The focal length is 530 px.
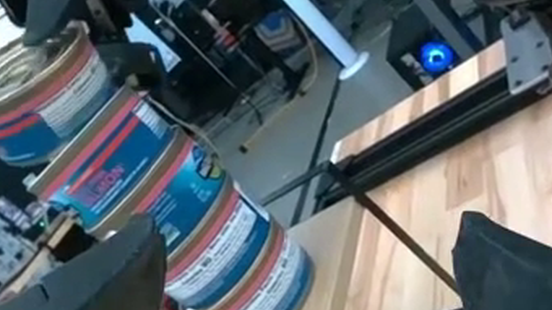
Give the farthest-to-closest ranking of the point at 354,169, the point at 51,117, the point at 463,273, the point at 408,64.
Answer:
the point at 408,64 > the point at 354,169 > the point at 51,117 > the point at 463,273

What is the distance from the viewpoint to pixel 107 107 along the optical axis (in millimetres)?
282

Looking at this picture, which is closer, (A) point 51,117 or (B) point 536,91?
(A) point 51,117

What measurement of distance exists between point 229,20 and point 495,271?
423.2 cm

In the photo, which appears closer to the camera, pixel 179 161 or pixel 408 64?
pixel 179 161

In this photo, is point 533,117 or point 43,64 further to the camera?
point 533,117

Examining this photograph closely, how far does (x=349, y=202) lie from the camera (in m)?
0.377

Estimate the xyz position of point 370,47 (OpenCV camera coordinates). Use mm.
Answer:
(684, -778, 3835)

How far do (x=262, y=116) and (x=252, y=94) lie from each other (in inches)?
7.77

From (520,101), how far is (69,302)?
1.909 feet

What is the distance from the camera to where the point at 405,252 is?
0.544 metres

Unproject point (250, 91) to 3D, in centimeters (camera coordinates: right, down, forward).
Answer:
(-21.8, -53.6, 445.6)

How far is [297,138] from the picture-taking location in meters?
3.626

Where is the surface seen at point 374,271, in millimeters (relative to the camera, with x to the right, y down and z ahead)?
(103, 124, 562)

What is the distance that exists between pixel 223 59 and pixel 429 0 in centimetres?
270.2

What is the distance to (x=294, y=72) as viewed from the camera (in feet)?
14.290

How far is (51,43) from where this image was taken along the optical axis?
0.288 m

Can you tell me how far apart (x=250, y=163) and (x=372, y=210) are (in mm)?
3668

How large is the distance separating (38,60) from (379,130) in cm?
58.0

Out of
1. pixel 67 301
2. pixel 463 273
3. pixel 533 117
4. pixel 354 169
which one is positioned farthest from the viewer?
pixel 354 169

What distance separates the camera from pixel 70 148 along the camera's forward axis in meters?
0.272

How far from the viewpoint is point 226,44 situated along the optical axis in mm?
4270

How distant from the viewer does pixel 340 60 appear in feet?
12.349
